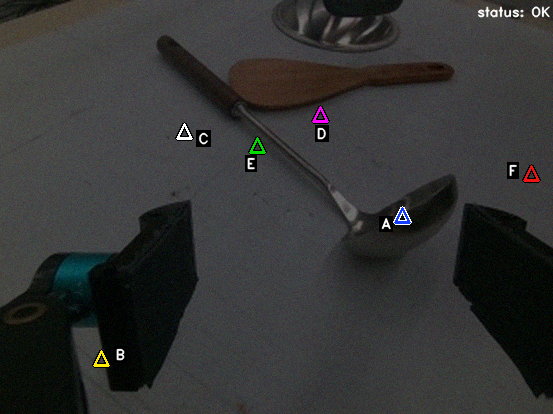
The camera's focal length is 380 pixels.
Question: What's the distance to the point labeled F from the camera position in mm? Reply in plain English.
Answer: The depth is 284 mm.

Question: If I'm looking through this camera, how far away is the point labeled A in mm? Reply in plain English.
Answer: Looks like 194 mm.

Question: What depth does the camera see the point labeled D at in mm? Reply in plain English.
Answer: About 314 mm.

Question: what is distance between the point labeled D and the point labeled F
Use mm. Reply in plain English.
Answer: My estimate is 172 mm.

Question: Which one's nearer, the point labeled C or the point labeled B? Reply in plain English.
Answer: The point labeled B is nearer.

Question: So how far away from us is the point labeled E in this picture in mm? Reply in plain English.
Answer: Approximately 282 mm.

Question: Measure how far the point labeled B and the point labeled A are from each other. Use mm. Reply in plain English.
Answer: Estimated: 163 mm.

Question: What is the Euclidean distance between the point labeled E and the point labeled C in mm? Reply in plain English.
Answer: Looks like 58 mm.

